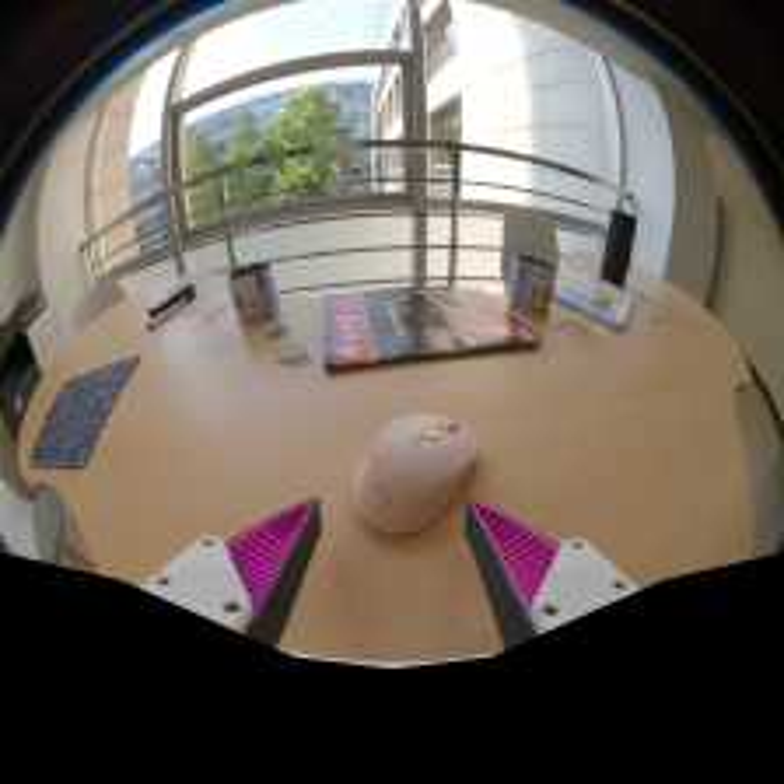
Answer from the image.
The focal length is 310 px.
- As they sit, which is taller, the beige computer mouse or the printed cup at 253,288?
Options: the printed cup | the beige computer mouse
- the printed cup
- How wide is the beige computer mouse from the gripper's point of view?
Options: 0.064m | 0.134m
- 0.064m
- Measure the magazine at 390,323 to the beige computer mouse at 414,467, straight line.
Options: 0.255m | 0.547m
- 0.255m
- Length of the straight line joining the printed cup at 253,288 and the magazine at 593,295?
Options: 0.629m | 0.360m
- 0.629m
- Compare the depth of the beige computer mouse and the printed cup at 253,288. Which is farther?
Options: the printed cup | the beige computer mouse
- the printed cup
